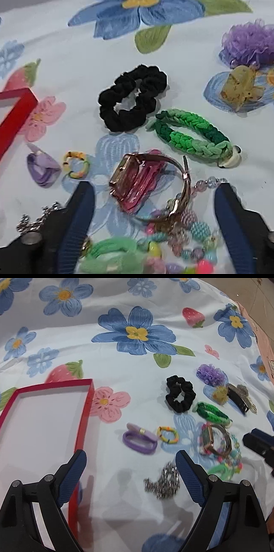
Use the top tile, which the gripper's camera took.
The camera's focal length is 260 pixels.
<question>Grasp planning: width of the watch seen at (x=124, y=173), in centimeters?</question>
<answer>Approximately 6.7 centimeters</answer>
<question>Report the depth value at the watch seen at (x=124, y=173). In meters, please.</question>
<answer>Approximately 0.215 meters</answer>
